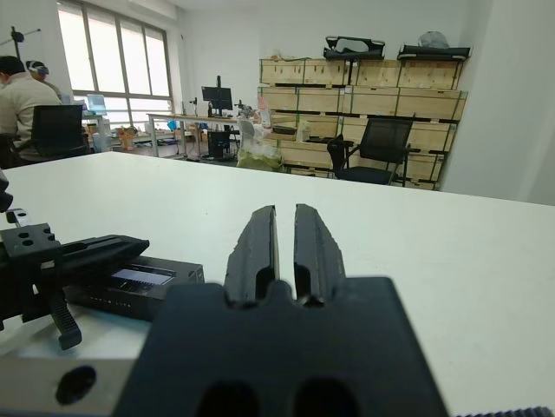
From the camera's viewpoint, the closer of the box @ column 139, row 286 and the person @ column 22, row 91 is the box.
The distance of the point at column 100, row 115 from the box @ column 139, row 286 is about 4.4 m.
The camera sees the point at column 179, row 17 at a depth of 4.6 m.
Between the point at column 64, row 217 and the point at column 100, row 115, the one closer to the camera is the point at column 64, row 217.
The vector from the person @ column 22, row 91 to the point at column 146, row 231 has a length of 2.5 m.
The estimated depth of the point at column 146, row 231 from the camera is 0.4 m.
